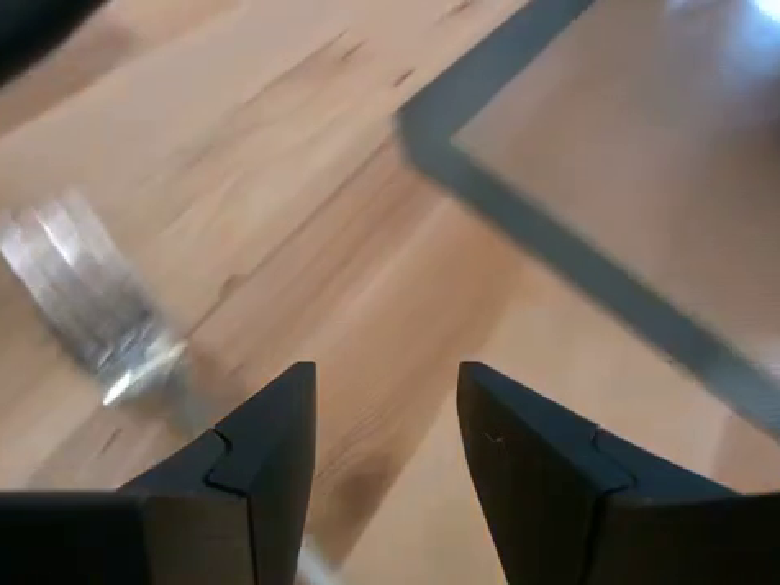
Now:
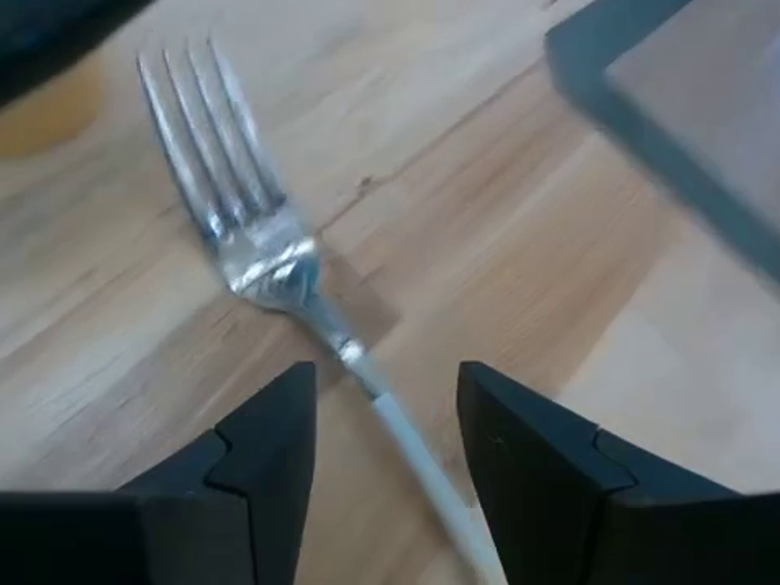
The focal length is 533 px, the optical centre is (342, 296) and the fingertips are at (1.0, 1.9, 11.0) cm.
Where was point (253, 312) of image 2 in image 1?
[128, 421]
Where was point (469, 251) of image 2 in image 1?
[328, 330]
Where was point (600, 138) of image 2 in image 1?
[451, 203]
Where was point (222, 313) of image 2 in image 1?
[99, 427]
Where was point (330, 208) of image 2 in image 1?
[196, 313]
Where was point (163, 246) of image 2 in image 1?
[41, 374]
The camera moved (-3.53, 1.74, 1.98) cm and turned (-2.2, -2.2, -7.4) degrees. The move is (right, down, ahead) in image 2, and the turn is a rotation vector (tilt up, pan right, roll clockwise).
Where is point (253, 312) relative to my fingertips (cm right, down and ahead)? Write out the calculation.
In image 1: (128, 421)
Lens distortion: small
Corrected for the turn = (128, 421) rotated by (2.2, 2.2, 7.4) degrees = (140, 371)
Shift in x = 140 − 253 = -113 px
Pixels from centre = 140 − 342 = -202 px
Depth = (focal length × move right − pixels from centre × move ahead) / shift = (533 × (-3.53) − (-202) × 1.98) / (-113) = (-1881.49 − (-399.96)) / (-113) = -1481.53 / (-113) = 13.1 cm
Right of the camera = (x − centre x) × depth / focal length = (253 − 342) × 13.1 / 533 = -2.2 cm
Down from the camera = (y − centre y) × depth / focal length = (312 − 296) × 13.1 / 533 = 0.4 cm
From the fingertips = (right, down, depth) − fingertips = (-2.2, 0.4, 13.1) − (1.0, 1.9, 11.0) = (-3.2, -1.5, 2.1) cm
Would the fingertips close on that exact spot? no
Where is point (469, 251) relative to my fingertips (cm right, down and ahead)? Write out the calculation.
In image 1: (328, 330)
Lens distortion: small
Corrected for the turn = (328, 330) rotated by (2.2, 2.2, 7.4) degrees = (345, 309)
Shift in x = 345 − 469 = -124 px
Pixels from centre = 345 − 342 = 3 px
Depth = (focal length × move right − pixels from centre × move ahead) / shift = (533 × (-3.53) − 3 × 1.98) / (-124) = (-1881.49 − 5.94) / (-124) = -1887.43 / (-124) = 15.2 cm
Right of the camera = (x − centre x) × depth / focal length = (469 − 342) × 15.2 / 533 = 3.6 cm
Down from the camera = (y − centre y) × depth / focal length = (251 − 296) × 15.2 / 533 = -1.3 cm
From the fingertips = (right, down, depth) − fingertips = (3.6, -1.3, 15.2) − (1.0, 1.9, 11.0) = (2.6, -3.2, 4.2) cm
Would the fingertips close on that exact spot? no
